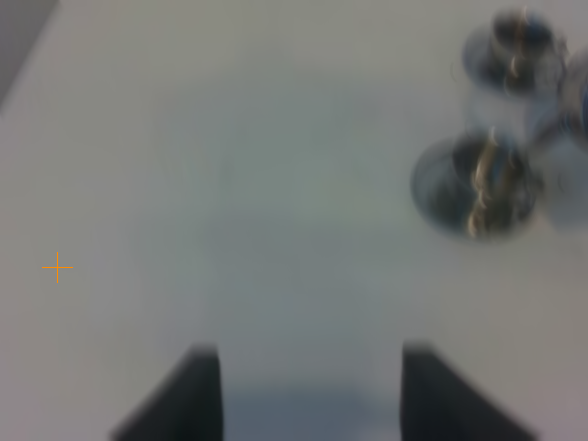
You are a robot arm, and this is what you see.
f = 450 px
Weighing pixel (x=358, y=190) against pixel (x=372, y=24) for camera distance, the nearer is pixel (x=358, y=190).
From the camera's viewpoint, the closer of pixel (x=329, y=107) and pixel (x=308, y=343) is pixel (x=308, y=343).
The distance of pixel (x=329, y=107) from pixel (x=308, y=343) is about two hundred forty-three millimetres.
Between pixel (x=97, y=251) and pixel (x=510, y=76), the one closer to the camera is pixel (x=97, y=251).
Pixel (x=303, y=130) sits four hundred fifty-three millimetres from the camera.
